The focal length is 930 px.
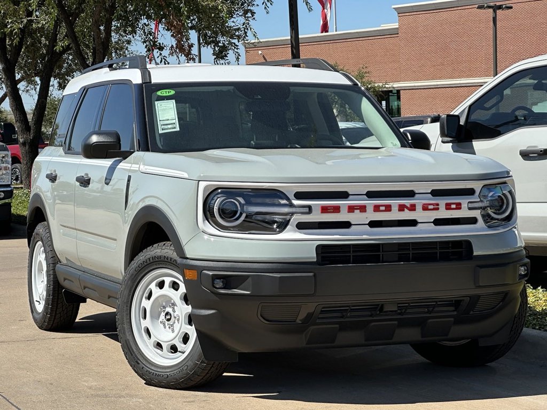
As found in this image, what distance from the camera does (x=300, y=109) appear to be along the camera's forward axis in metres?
6.35

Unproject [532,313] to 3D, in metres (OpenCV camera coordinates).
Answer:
(1.97, 0.82, 7.10)

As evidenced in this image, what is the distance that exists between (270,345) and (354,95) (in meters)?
2.50

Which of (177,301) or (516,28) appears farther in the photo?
(516,28)

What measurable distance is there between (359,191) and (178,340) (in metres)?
1.33

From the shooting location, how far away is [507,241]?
5.10 meters

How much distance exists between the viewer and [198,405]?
16.3 ft

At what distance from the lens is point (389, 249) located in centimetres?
482

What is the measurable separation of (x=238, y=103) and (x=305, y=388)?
1.94 m

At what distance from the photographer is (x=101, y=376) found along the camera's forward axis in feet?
18.8

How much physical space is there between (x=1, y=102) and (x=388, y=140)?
3780 centimetres

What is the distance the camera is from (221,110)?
6098 millimetres

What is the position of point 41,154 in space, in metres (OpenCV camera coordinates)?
(-1.95, -0.42, 7.85)

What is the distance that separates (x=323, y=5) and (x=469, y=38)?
509 inches

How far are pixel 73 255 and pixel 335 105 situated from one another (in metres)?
2.16

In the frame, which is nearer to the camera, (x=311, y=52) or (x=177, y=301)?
(x=177, y=301)

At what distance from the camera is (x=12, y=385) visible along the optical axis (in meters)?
5.52

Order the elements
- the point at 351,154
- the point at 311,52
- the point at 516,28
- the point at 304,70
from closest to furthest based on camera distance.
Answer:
the point at 351,154, the point at 304,70, the point at 516,28, the point at 311,52

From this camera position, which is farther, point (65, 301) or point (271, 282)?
point (65, 301)

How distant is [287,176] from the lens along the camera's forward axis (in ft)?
15.5

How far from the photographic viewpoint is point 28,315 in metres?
8.00

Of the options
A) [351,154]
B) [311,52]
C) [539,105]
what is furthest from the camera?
[311,52]

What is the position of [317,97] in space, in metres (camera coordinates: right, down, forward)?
(0.30, -0.75, 6.53)
